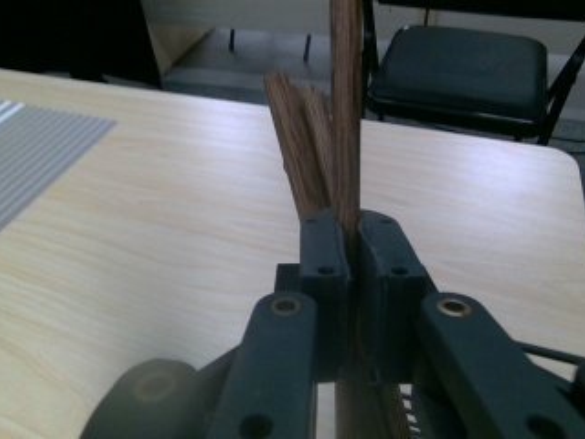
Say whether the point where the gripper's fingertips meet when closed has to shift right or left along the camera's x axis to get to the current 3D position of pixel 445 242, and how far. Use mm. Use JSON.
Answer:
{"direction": "right", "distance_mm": 111}

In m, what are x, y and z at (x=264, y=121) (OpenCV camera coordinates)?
(-0.032, -0.111, 0.453)

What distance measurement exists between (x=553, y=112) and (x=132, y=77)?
4.652 feet

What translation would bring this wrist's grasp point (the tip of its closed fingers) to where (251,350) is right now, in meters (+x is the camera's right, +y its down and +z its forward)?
(-0.020, 0.014, -0.052)

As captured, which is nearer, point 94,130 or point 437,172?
point 437,172

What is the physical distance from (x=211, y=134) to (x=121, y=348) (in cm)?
24.6

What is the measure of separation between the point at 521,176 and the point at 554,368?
18.1cm

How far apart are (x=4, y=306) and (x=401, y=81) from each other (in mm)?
842

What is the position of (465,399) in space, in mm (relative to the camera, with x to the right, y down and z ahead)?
(24, 25, 54)

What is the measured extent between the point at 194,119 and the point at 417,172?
0.26 m

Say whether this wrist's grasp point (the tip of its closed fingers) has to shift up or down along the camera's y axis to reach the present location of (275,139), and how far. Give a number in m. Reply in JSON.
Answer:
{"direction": "up", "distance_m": 0.091}

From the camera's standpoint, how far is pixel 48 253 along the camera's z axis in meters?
0.35

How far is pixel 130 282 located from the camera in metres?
0.32

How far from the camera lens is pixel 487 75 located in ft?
2.90

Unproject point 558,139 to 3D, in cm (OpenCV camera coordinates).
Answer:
(94.3, -28.2, 135.7)

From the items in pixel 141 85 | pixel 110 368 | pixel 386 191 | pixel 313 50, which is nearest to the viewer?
pixel 110 368

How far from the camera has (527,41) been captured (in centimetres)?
97.4

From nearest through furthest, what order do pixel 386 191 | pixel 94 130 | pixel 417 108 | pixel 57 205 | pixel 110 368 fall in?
1. pixel 110 368
2. pixel 386 191
3. pixel 57 205
4. pixel 94 130
5. pixel 417 108

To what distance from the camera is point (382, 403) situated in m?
0.09

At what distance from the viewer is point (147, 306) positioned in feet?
1.01

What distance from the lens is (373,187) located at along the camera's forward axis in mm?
367

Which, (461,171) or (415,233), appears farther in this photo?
(461,171)

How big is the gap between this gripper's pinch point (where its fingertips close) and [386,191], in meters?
0.26

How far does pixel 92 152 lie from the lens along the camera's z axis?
0.44 metres

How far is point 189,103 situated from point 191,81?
58.89 inches

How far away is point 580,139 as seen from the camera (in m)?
1.35
